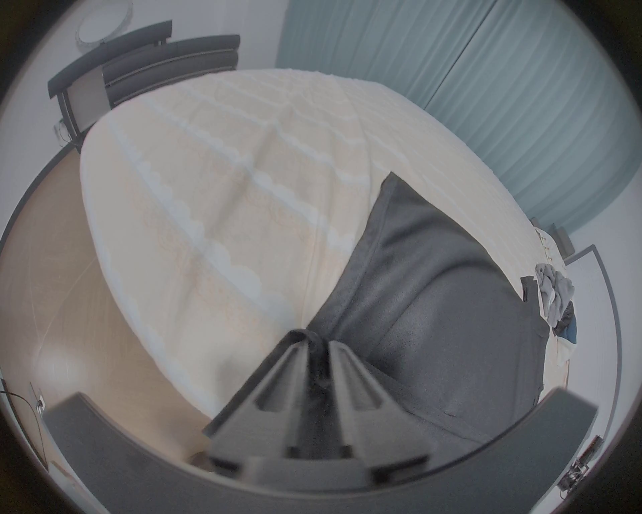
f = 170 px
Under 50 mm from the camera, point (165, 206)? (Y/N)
N.

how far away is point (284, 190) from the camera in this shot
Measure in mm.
Close to 148 mm.

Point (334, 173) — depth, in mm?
Maybe 176 mm.

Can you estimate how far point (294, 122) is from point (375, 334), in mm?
Close to 269 mm.

